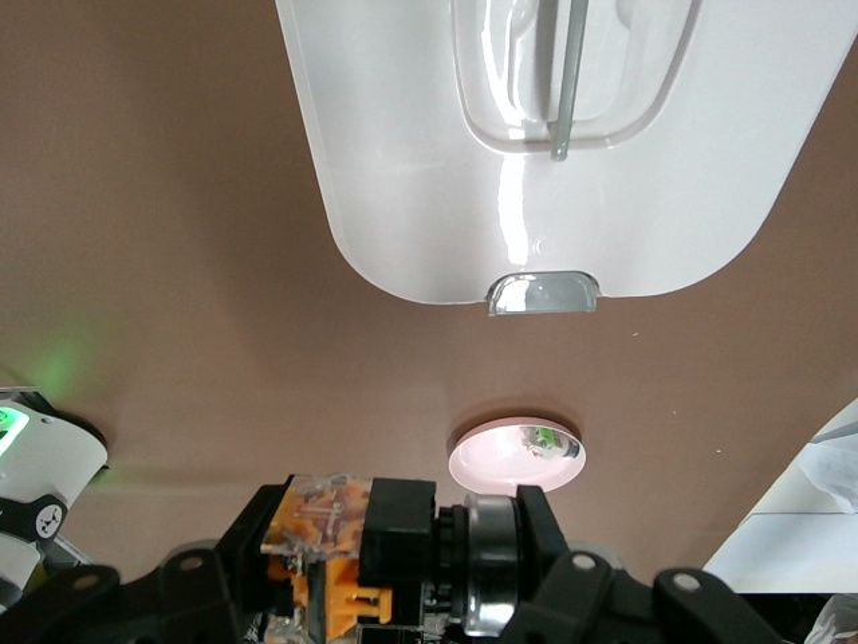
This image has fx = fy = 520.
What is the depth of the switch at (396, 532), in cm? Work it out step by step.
Real size: about 3.5 cm
Edge pixels: (392, 618), (400, 480)
Size in pixels = sqrt((400 - 392)^2 + (618 - 480)^2) = 138 px
Depth = focal length * real size / size in pixels = 520 * 3.5 / 138 = 13.2 cm
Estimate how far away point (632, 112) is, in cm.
22.9
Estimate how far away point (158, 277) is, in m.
0.484
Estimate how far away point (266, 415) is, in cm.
63.8
